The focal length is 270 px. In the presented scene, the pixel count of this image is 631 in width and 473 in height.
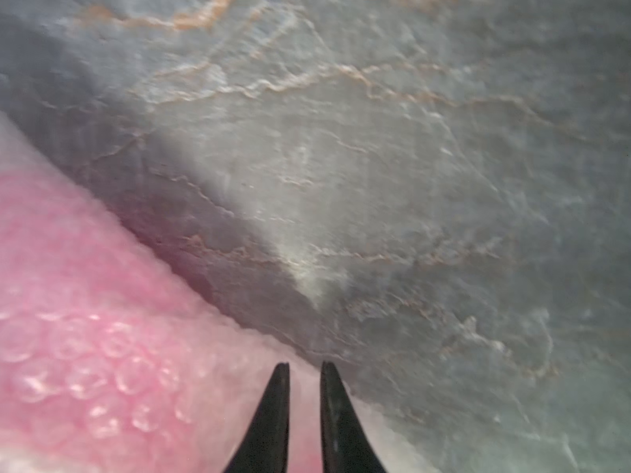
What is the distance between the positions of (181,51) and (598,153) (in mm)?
167

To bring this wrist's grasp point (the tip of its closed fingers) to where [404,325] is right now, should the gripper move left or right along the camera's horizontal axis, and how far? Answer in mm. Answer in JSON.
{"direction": "right", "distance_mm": 43}

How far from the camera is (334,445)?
63 millimetres

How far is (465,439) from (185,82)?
7.63 inches

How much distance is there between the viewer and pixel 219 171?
0.392 feet

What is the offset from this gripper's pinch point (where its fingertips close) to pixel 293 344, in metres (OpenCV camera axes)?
(-0.006, 0.000, 0.032)

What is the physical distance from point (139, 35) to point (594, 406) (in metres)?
0.241

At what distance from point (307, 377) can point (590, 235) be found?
123 mm

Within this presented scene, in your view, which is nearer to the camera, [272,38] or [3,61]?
[272,38]

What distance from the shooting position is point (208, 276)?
0.129 metres

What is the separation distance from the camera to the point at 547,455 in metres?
0.118

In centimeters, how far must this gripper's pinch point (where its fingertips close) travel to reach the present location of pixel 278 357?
3.3

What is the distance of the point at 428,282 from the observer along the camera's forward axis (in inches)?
4.47

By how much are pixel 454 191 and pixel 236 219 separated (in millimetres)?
93

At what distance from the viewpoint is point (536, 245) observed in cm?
10.5

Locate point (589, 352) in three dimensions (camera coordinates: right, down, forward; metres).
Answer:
(0.105, 0.042, 0.109)

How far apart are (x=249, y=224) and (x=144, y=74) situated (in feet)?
0.265

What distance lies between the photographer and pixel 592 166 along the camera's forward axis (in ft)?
0.322

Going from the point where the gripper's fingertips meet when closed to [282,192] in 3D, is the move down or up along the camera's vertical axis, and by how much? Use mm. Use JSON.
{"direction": "up", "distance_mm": 67}

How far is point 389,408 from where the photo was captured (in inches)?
4.95

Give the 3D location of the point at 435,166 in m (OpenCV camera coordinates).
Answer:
(0.046, -0.026, 0.106)

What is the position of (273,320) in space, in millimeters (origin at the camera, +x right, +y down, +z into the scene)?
(-20, 38, 128)

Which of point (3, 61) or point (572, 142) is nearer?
point (572, 142)

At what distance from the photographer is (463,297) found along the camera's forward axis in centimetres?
11.2
